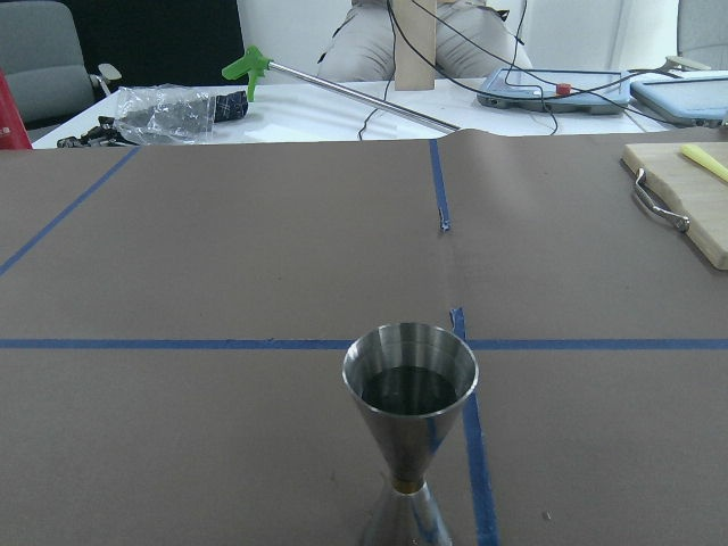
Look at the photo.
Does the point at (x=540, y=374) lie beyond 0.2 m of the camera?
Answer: yes
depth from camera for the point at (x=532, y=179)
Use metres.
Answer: ~0.580 m
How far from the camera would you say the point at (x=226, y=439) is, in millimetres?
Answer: ~309 mm
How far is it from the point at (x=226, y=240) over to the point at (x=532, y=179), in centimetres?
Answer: ~33.3 cm
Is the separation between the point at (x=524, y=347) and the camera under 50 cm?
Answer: yes
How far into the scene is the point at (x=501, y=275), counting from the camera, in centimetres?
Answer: ~43.3 cm
